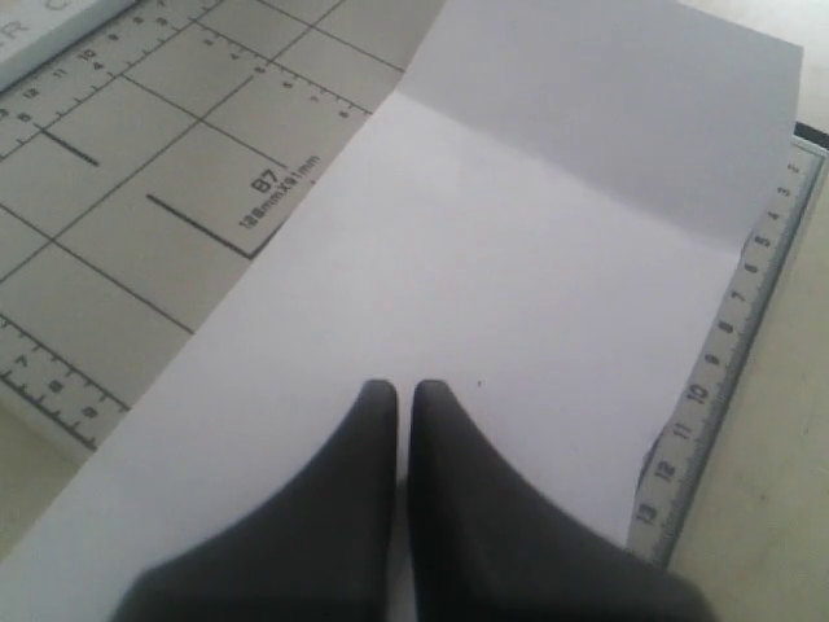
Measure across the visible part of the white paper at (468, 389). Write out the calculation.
Actual span ≈ 9.9 cm
Endpoints: (278, 237), (629, 518)
Apparent span = √((629 - 278)² + (518 - 237)²) = 450 px
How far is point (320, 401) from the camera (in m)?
0.132
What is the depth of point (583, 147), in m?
0.175
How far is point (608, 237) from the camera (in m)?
0.159
